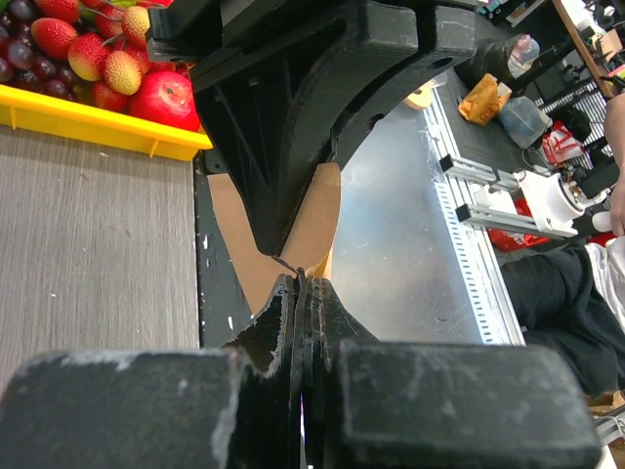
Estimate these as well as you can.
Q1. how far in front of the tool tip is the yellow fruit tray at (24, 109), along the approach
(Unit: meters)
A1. 0.225 meters

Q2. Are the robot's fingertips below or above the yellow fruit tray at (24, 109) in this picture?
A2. below

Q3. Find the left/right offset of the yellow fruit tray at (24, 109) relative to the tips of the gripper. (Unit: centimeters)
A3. left by 25.3 centimeters

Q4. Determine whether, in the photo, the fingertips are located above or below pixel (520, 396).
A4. above

